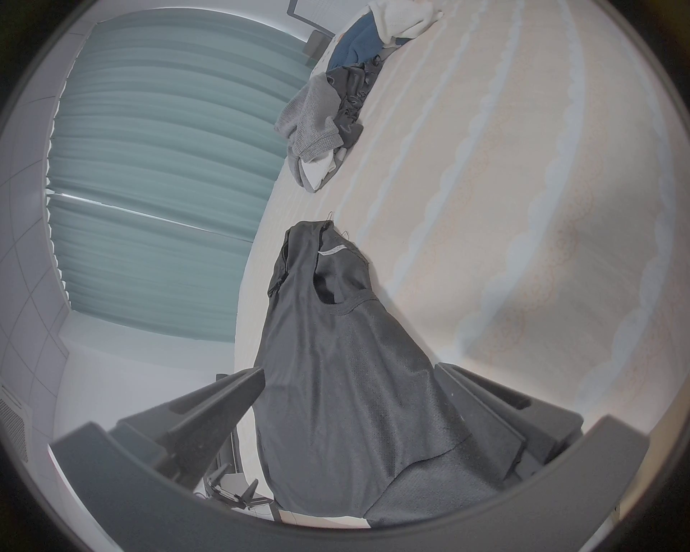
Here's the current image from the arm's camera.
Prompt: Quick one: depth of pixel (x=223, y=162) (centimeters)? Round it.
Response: Around 111 centimeters.

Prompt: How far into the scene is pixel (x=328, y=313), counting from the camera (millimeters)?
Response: Approximately 210 millimeters.

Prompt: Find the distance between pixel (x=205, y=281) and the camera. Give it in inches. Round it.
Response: 64 inches.

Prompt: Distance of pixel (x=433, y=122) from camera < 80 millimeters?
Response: nope

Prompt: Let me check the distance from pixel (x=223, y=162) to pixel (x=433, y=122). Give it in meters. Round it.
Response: About 1.55 meters, straight-line.

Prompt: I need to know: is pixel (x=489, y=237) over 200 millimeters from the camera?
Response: nope

